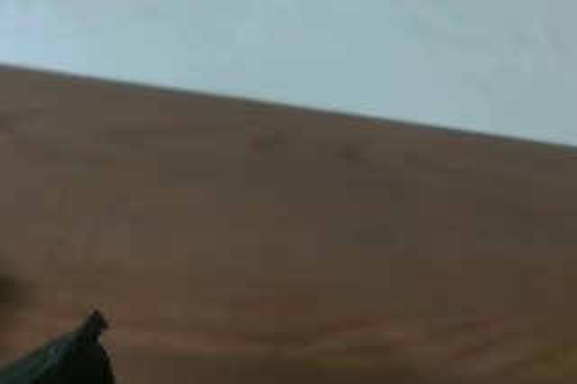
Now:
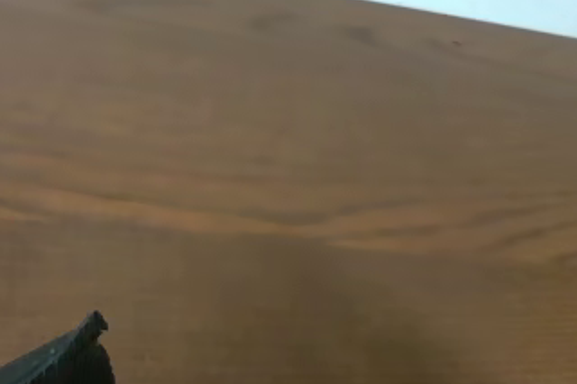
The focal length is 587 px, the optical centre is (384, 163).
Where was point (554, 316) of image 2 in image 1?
out of view
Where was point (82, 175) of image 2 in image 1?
[113, 306]
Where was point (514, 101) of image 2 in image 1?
[481, 213]
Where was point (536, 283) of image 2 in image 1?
out of view
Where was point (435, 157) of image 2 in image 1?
[406, 275]
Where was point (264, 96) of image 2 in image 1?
[262, 221]
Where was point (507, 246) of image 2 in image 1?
[462, 359]
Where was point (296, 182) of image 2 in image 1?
[288, 305]
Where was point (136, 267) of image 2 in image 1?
out of view
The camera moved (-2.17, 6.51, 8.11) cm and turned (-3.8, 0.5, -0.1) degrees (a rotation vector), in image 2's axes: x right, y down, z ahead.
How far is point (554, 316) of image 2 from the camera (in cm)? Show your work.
Same point in image 1: out of view, so can't triangulate
Depth by eye ≈ 32.6 cm
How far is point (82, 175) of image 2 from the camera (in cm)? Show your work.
Same point in image 1: (113, 306)
Lens distortion: small
Without the rotation = (113, 306) rotated by (3.8, -0.5, 0.1) degrees = (110, 265)
Shift in y = 265 - 175 = 90 px
Pixels from centre = 265 - 163 = 102 px
Depth = (focal length × move down - pixels from centre × move ahead) / shift = (587 × 6.51 - 102 × 8.11) / 90 = (3821.37 - 827.22) / 90 = 2994.15 / 90 = 33.3 cm
